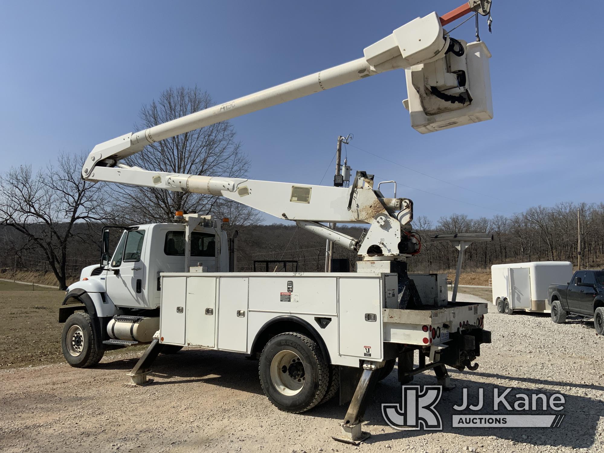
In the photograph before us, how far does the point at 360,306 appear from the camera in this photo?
506cm

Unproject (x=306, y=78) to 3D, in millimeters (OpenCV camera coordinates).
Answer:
(63, -2115, 5984)

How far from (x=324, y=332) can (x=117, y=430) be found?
2.76 meters

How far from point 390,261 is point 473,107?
213 cm

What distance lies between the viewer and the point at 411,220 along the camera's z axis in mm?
5512

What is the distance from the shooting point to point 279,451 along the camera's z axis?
14.5ft

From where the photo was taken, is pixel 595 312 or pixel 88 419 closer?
pixel 88 419

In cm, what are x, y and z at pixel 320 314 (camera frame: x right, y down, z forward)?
(24, 113, 537)

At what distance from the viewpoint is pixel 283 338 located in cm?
565

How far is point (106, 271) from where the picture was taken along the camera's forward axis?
848cm

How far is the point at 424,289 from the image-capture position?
6320 millimetres

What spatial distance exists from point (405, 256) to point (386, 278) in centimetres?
69

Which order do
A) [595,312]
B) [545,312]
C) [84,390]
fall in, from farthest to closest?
1. [545,312]
2. [595,312]
3. [84,390]

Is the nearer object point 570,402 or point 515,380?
point 570,402

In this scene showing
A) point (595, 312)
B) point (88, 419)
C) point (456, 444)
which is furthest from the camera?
point (595, 312)

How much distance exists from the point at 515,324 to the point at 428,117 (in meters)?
12.3

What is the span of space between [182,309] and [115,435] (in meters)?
2.35

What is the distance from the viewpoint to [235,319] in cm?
627

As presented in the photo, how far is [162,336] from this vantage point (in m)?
7.18

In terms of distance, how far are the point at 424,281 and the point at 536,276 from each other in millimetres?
13848

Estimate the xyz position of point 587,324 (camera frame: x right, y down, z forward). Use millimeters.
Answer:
(10122, 3478, 14844)

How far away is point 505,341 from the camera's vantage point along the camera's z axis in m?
11.5

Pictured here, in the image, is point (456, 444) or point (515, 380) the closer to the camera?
point (456, 444)
